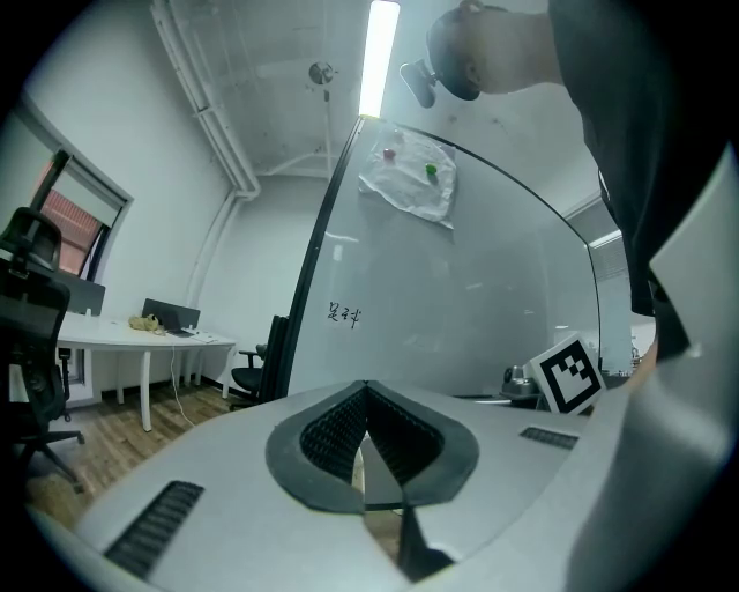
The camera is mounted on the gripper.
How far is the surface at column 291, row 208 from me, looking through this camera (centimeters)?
222.9 cm.
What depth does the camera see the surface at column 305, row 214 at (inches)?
88.4 in.
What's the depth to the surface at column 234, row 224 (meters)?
2.062 m.
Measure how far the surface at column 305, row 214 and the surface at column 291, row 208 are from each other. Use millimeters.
239 mm.
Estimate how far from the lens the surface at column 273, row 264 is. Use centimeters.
206.3 cm.
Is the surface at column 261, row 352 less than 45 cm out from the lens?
Yes.
